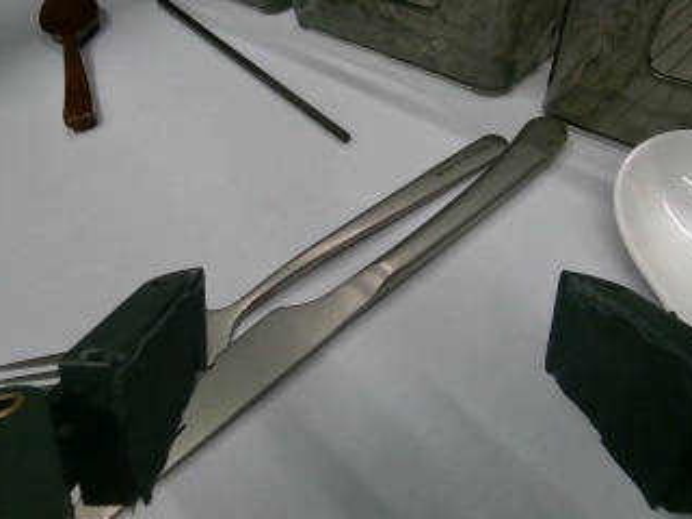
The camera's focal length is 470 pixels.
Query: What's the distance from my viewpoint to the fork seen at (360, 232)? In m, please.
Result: around 0.17 metres
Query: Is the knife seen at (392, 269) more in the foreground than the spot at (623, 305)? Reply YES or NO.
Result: NO
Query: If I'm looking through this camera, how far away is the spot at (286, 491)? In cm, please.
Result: around 12 centimetres
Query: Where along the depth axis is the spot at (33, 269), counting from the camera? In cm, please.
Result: around 18 centimetres
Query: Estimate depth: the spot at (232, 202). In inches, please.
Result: around 8 inches
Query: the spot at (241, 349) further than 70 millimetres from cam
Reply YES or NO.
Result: YES
